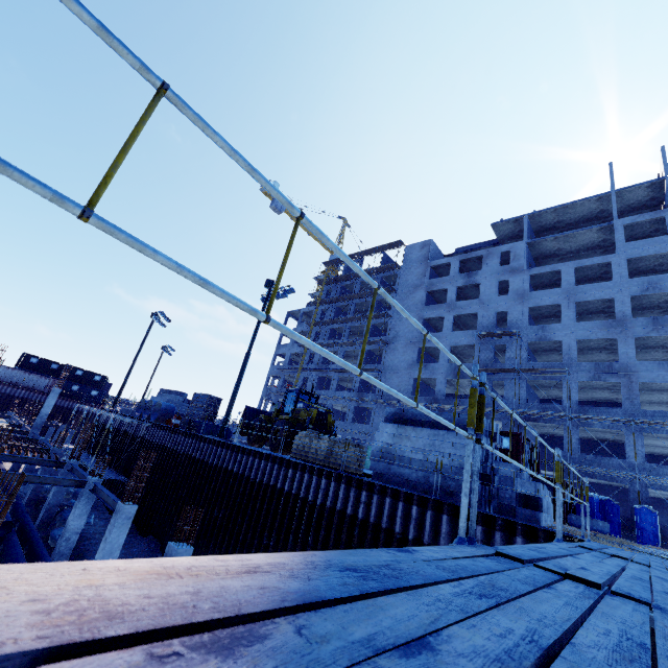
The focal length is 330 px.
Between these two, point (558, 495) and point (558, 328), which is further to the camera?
point (558, 328)

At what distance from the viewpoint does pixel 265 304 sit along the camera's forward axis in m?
23.7

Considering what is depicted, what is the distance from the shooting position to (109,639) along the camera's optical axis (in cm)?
49

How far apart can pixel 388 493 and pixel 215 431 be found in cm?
1586

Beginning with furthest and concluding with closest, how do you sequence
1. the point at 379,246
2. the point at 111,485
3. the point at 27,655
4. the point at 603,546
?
1. the point at 379,246
2. the point at 111,485
3. the point at 603,546
4. the point at 27,655

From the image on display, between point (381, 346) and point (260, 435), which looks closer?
point (260, 435)

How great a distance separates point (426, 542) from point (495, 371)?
27.2m

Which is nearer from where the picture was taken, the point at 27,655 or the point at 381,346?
the point at 27,655

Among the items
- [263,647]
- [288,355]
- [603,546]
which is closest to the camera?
[263,647]

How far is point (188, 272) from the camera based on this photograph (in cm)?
105

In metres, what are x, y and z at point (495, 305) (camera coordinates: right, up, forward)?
(18.08, 3.22, 37.44)

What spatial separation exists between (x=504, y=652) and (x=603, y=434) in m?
39.5

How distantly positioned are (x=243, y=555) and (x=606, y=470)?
113ft

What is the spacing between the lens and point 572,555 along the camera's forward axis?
3455 millimetres

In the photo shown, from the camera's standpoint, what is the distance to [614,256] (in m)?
31.9

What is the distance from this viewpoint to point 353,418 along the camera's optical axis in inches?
1720

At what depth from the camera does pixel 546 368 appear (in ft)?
99.0

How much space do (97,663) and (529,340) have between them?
38.6m

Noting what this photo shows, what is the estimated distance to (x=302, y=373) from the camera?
53.3m

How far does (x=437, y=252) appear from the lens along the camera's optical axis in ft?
160

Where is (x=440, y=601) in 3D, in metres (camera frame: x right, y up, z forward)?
(0.33, -0.82, 1.02)

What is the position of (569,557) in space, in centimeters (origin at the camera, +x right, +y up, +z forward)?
(214, -204, 304)

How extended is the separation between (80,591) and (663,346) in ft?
136
